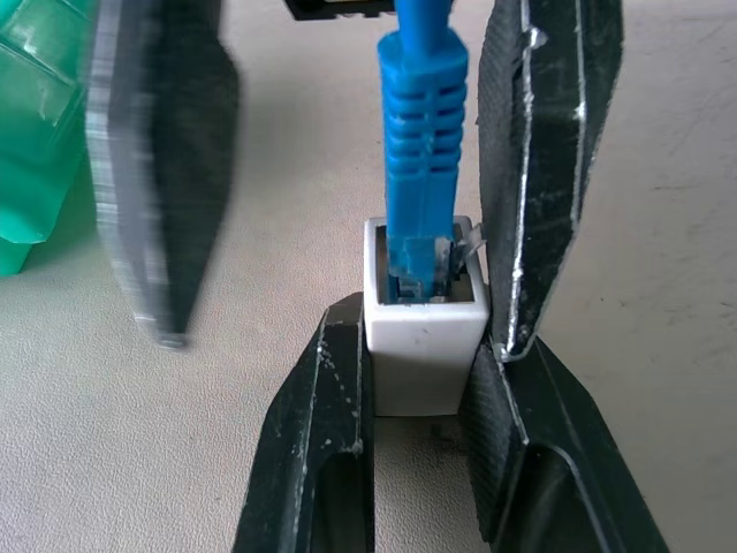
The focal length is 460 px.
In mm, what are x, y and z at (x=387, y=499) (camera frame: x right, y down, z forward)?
(3, 39, 79)

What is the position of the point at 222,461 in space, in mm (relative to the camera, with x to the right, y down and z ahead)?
(-28, 36, 87)

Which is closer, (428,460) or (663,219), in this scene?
(428,460)

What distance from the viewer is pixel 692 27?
17.5 cm

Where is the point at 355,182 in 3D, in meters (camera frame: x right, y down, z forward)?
(-0.004, -0.027, 0.132)

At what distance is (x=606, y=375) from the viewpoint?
0.091m

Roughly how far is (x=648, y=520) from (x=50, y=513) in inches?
3.86

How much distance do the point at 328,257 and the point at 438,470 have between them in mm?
57

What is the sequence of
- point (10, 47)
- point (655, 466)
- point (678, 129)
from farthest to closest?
point (678, 129) → point (10, 47) → point (655, 466)

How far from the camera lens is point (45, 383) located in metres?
0.099

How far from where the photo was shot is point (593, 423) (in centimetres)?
6.1

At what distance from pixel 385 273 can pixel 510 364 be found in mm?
24

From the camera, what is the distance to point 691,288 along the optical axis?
10.4cm

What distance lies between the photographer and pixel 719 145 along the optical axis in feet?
0.436

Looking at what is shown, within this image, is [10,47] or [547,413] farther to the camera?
[10,47]

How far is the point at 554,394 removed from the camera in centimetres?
6.3

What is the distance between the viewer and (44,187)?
0.328 feet

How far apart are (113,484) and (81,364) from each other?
0.100 feet

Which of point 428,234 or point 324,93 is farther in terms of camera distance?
point 324,93

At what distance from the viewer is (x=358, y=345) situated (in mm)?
72

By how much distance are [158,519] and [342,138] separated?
112 mm

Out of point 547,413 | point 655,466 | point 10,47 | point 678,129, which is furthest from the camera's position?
point 678,129

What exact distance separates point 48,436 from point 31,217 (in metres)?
0.046
